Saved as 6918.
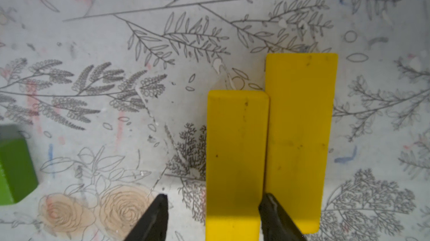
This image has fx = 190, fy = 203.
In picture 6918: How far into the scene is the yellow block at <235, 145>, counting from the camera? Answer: 9.6 cm
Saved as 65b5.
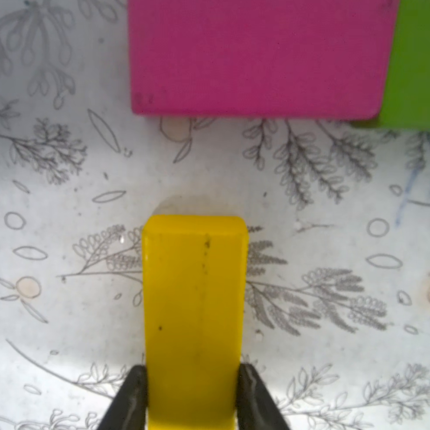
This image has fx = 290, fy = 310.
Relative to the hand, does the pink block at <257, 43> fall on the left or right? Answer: Right
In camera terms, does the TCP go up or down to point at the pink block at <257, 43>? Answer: Up
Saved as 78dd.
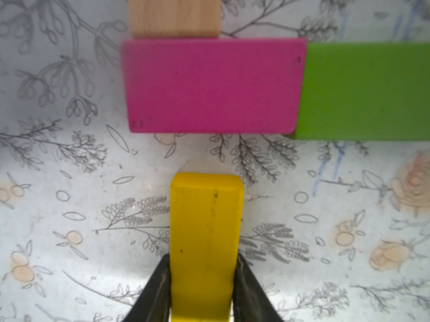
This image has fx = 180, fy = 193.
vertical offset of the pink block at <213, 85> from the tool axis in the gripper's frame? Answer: Up: 8.2 cm
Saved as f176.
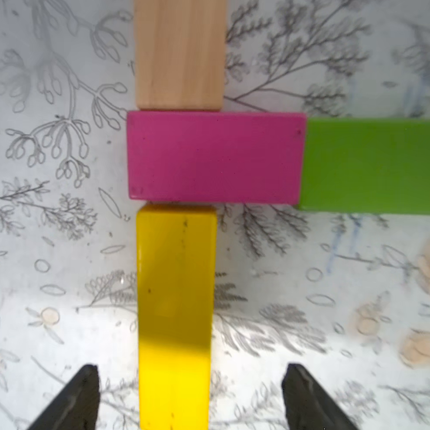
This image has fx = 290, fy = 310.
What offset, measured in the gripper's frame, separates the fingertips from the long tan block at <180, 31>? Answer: Left: 0.5 cm, then up: 9.5 cm, then forward: 4.5 cm
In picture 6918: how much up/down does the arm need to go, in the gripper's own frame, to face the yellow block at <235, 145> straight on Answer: Up: 2.4 cm
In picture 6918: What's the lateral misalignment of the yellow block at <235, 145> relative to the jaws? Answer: Right: 1.0 cm
